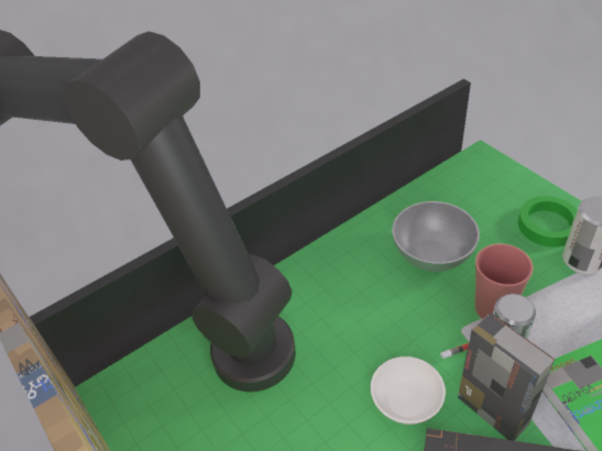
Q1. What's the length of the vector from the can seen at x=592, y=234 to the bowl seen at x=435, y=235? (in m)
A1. Roughly 0.258 metres in a straight line.

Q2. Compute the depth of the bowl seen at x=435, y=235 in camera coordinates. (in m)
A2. 1.108 metres.

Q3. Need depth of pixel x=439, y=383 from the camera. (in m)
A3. I'd say 0.881 metres.

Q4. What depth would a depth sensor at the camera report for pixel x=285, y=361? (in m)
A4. Estimated at 0.921 metres.

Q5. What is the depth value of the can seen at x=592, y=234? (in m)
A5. I'd say 0.963 metres.

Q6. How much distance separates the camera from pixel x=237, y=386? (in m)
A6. About 0.919 metres.

